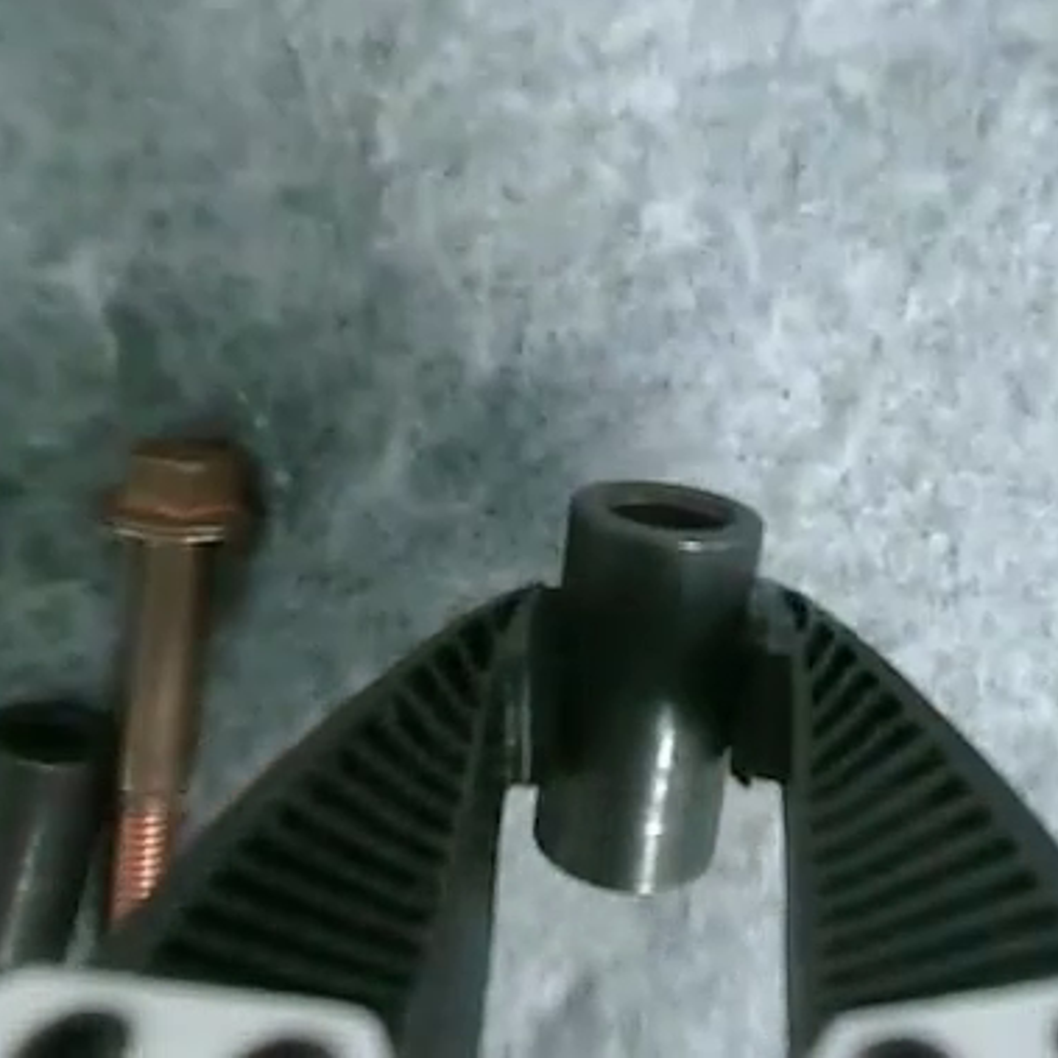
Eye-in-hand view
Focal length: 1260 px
The 3D distance between the dark sleeve at (643, 682) and the bolt at (163, 654) comes to 81 mm.
To fit around the dark sleeve at (643, 682), the fingers should spread 19 mm.
The dark sleeve at (643, 682) has a depth from the camera of 109 mm.
The real-world length of the dark sleeve at (643, 682) comes to approximately 37 mm.
